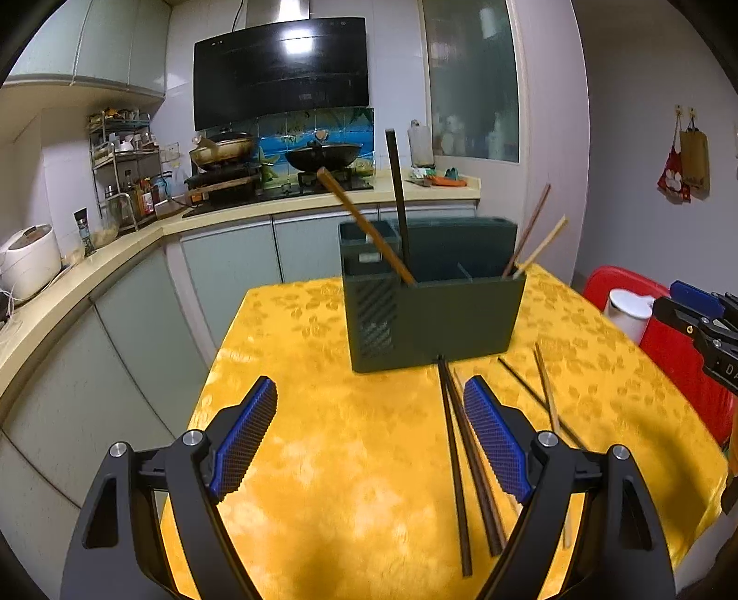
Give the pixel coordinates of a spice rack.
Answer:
(123, 161)

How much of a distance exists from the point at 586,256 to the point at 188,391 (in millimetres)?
2721

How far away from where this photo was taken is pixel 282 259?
98.4 cm

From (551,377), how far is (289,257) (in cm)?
89.1

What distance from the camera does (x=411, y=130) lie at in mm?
1271

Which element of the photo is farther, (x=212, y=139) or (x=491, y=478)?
(x=212, y=139)

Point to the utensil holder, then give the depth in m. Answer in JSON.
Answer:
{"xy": [434, 319], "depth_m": 0.307}

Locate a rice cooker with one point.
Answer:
(27,259)

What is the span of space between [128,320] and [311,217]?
68.6cm

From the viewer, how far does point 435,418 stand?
0.27 m

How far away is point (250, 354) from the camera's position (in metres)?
0.38

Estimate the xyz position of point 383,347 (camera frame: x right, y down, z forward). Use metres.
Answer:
(0.016, 0.053, 0.320)

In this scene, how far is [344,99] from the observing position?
1101mm

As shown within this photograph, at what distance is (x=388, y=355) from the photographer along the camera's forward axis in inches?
12.87

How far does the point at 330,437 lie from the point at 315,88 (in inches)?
54.37

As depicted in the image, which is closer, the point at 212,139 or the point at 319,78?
the point at 212,139

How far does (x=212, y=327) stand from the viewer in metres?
1.06

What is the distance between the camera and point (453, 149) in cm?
113.8

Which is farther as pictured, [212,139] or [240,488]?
[212,139]

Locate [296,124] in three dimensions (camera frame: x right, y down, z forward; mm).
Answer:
(-361, -889, 1220)
